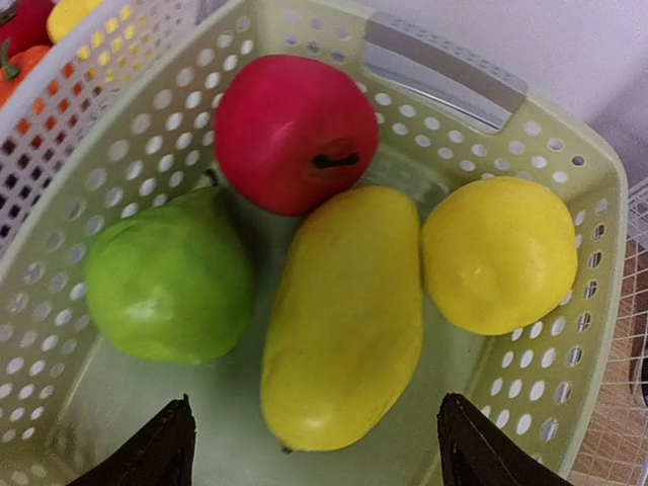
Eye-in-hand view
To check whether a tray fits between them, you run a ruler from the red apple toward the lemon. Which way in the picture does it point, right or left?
Right
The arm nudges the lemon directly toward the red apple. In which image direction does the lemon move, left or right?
Left
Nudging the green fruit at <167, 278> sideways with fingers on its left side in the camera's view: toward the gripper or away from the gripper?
Toward the gripper
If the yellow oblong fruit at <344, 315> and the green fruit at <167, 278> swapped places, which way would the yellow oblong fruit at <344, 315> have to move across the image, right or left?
Left
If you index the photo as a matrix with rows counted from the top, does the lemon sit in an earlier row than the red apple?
No
